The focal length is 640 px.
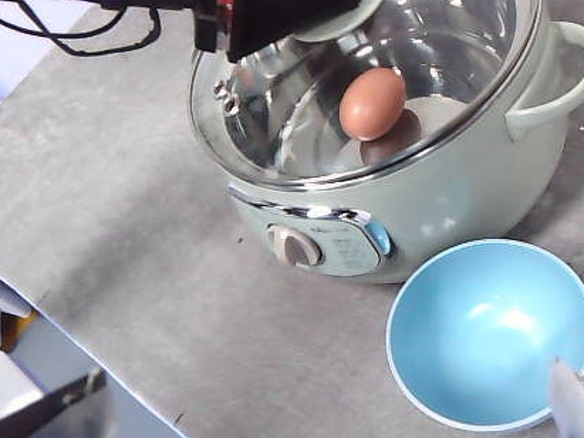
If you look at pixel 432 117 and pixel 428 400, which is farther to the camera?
pixel 432 117

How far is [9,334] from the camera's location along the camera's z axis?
1.730 metres

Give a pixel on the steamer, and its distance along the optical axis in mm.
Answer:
(441, 167), 356 mm

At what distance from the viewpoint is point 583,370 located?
321 millimetres

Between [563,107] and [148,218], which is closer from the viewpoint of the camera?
[563,107]

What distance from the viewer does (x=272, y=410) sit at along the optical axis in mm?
453

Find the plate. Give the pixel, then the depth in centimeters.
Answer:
[493,336], 40.0 centimeters

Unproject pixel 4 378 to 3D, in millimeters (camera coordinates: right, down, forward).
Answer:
(-256, 144, 589)

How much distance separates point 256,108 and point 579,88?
21.9cm

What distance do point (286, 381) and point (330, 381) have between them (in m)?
0.035

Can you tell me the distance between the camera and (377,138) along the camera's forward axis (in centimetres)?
47.7

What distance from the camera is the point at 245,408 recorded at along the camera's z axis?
464mm

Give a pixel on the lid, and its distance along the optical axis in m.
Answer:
(441,23), 0.471 m

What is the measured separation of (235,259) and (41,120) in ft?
1.257

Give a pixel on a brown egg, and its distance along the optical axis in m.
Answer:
[372, 104], 0.458 m

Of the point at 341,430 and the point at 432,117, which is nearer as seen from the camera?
the point at 341,430

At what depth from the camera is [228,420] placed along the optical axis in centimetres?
46.4

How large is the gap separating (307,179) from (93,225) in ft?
1.146

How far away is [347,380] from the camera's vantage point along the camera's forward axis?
1.447 ft

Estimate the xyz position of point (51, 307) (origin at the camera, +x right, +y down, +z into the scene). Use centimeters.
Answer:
(-22.2, 8.3, 61.1)

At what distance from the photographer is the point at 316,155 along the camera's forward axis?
504 millimetres
